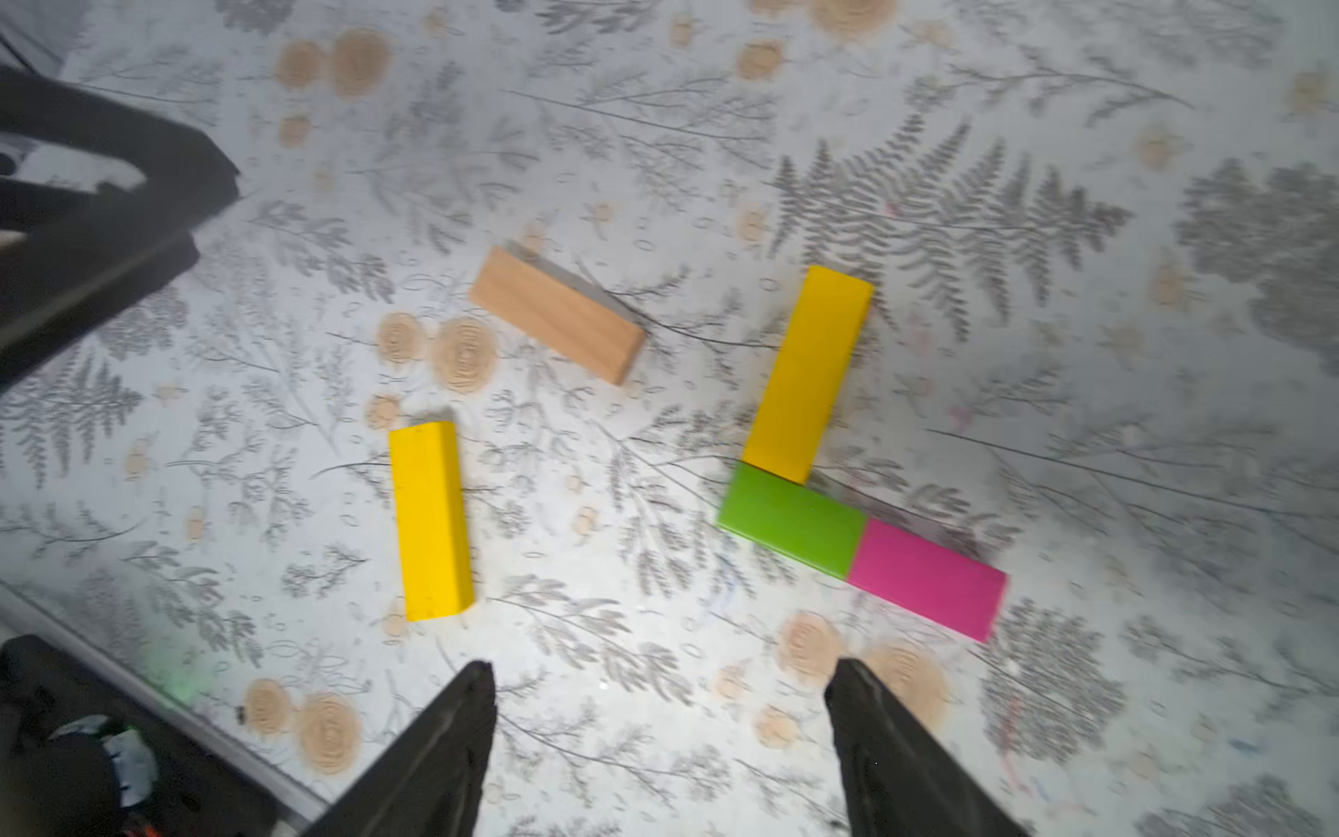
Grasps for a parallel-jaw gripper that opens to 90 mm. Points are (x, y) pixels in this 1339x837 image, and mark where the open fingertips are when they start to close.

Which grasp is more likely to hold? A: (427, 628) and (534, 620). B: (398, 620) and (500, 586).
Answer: B

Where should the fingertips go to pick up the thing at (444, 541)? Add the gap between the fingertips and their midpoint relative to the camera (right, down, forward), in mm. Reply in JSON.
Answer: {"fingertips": [[393, 525], [482, 509]], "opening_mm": 52, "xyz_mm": [-118, 49, 246]}

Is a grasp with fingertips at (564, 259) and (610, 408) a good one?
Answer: Yes

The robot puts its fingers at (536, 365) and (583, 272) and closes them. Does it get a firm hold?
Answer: Yes

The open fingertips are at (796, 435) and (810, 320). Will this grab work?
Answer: No

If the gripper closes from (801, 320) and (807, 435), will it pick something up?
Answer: No

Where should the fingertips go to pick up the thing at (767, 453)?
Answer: [[889, 492], [902, 639]]

